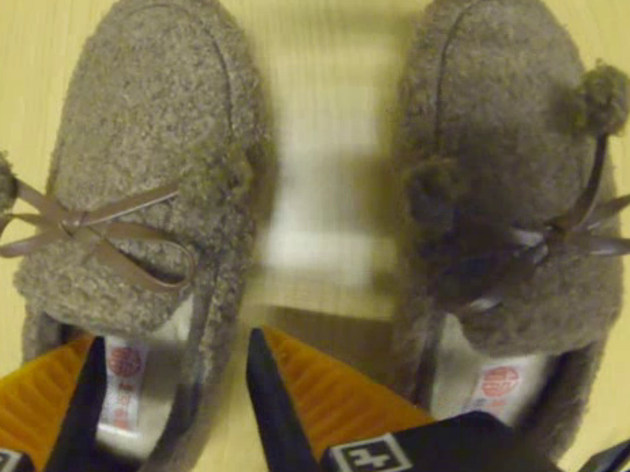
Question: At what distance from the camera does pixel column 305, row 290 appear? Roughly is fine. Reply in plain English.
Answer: Roughly 19 centimeters from the viewpoint.

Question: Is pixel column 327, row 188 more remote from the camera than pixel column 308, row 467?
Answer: yes

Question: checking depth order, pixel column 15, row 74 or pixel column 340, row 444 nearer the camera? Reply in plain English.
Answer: It's pixel column 340, row 444.

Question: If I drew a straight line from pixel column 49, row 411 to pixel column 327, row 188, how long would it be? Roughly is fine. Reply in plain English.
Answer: It comes to 14 centimeters.

